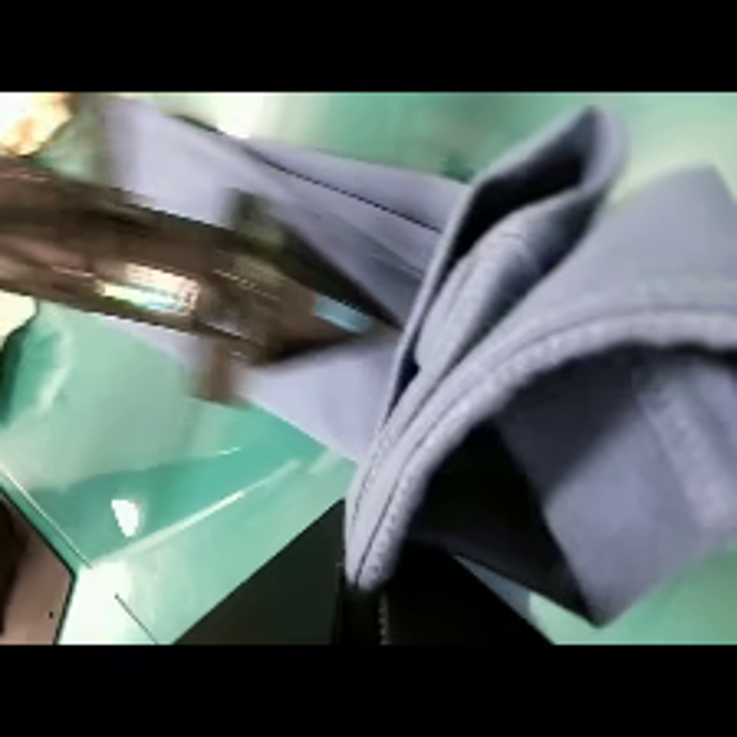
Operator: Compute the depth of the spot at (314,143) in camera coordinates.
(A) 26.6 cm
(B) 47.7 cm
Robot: B
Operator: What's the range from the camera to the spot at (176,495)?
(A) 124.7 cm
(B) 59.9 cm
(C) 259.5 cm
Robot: B
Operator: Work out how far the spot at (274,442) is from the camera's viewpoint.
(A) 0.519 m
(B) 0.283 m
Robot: A
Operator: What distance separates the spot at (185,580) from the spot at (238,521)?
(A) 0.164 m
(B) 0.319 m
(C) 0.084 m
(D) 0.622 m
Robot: C
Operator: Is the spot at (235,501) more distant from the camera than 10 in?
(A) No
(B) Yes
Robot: B
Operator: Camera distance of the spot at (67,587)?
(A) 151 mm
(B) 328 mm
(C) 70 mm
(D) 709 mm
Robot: D
